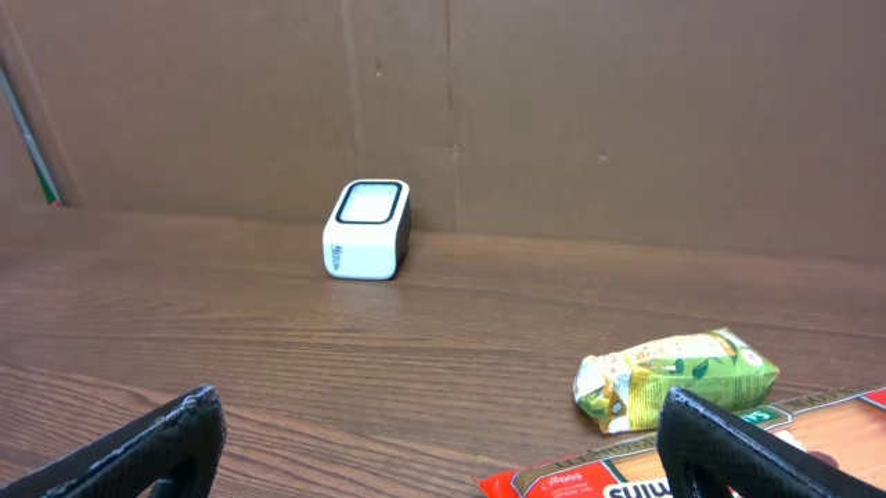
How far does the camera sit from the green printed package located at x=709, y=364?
about 311 millimetres
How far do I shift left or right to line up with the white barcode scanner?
left by 86 millimetres
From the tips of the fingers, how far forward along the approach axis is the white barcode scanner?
about 412 millimetres
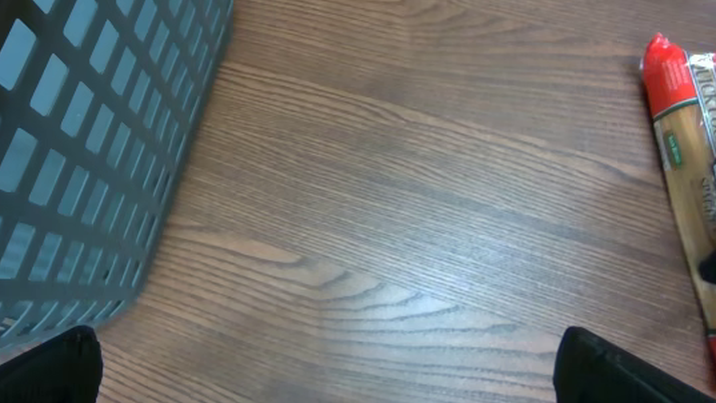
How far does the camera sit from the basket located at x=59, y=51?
about 183 millimetres
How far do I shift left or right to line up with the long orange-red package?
right by 304 millimetres
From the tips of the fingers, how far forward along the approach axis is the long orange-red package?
about 285 millimetres
